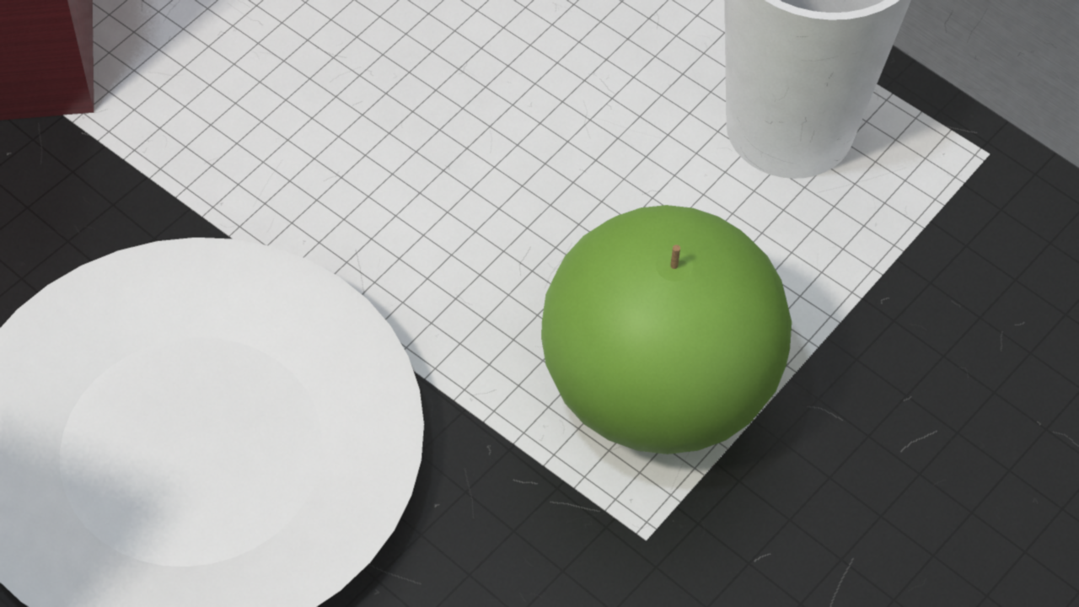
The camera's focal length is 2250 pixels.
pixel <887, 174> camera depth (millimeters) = 841
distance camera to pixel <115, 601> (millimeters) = 726
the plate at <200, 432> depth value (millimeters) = 770
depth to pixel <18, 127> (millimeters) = 844
